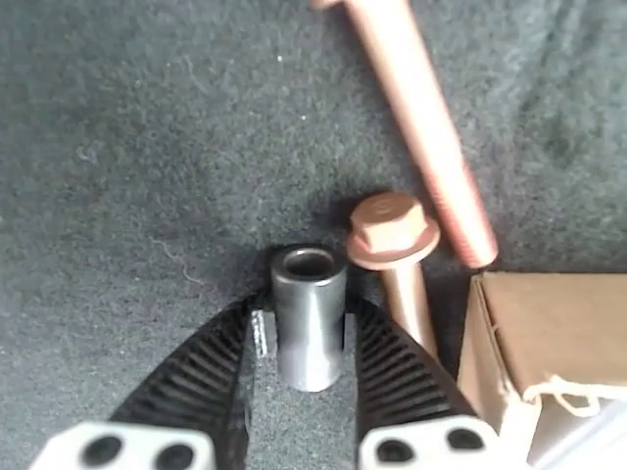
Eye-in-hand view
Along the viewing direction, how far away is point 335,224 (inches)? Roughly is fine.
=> 5
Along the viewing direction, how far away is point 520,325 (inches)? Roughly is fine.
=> 5
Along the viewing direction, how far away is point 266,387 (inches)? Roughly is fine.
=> 6
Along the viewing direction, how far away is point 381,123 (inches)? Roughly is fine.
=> 4
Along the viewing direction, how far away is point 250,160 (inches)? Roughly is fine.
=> 5
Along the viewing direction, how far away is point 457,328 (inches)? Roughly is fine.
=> 6
